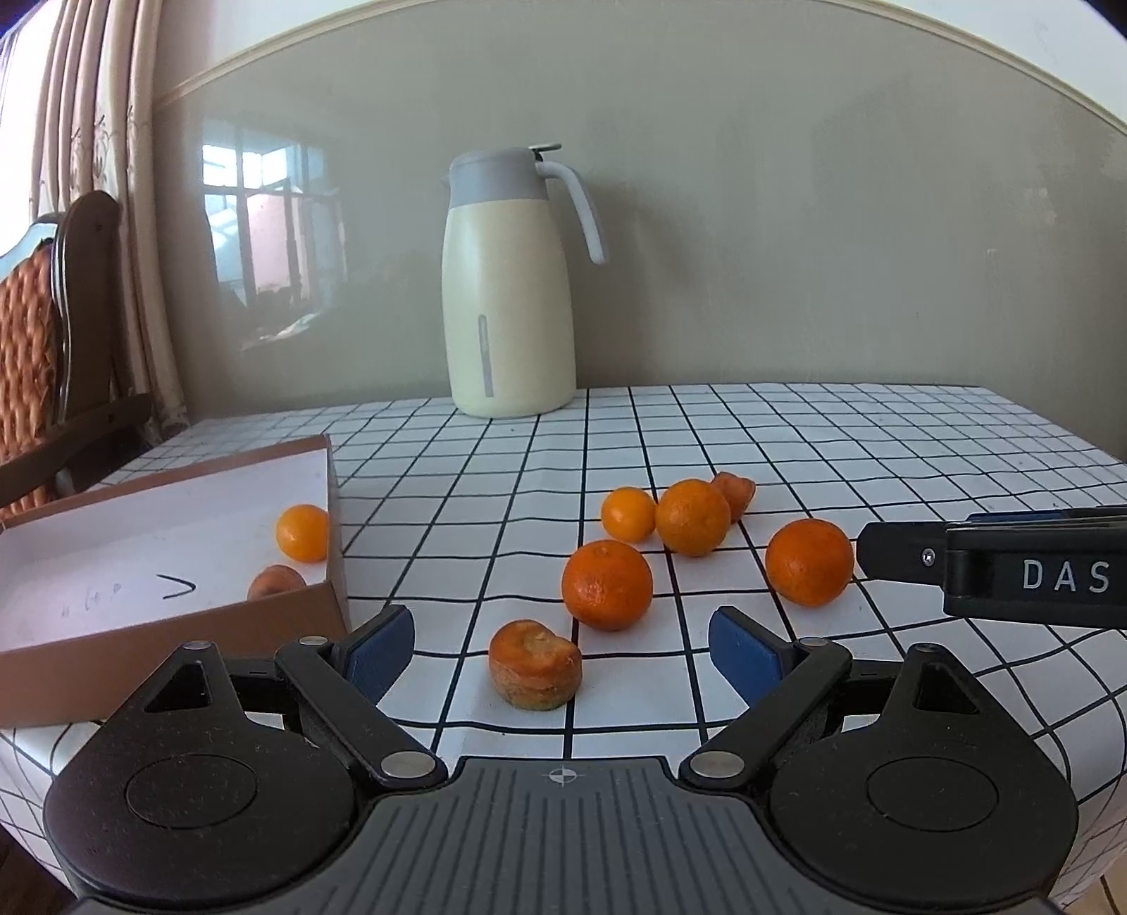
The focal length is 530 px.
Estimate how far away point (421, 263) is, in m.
0.591
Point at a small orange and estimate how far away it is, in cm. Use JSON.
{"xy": [608, 579], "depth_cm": 21.2}
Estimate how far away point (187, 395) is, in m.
0.670
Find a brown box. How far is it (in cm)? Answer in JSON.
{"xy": [115, 576], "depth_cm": 26.1}
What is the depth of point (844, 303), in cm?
57.2
